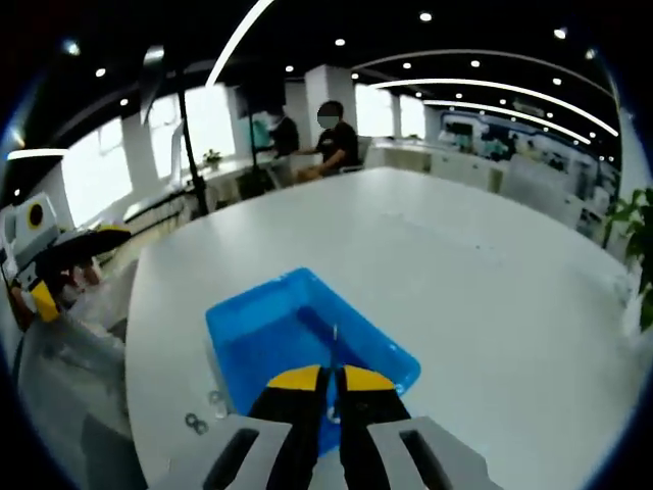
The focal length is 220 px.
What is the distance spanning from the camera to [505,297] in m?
0.24

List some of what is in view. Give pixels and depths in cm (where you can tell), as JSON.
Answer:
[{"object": "container", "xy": [275, 332], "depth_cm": 23.1}, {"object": "tweezers", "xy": [334, 357]}]

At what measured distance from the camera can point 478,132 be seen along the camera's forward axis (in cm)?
353.9

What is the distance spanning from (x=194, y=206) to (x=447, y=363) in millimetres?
2185

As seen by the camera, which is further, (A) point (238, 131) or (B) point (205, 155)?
(A) point (238, 131)

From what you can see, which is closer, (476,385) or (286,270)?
(476,385)

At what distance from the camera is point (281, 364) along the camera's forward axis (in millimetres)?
194

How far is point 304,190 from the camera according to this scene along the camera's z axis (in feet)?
2.48

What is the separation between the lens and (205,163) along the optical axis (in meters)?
2.42

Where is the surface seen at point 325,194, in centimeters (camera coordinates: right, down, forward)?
(-1.3, -21.3, 67.8)

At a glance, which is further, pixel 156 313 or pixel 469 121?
pixel 469 121

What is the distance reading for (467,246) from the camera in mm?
359

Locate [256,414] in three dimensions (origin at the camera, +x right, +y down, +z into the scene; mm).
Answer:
(-25, 52, 56)

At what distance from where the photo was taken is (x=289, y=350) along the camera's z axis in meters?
0.21

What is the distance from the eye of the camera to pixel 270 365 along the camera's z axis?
0.636ft

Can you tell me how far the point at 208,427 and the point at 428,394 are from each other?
206 millimetres

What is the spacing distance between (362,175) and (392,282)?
2.458 ft

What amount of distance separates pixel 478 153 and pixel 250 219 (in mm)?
5432
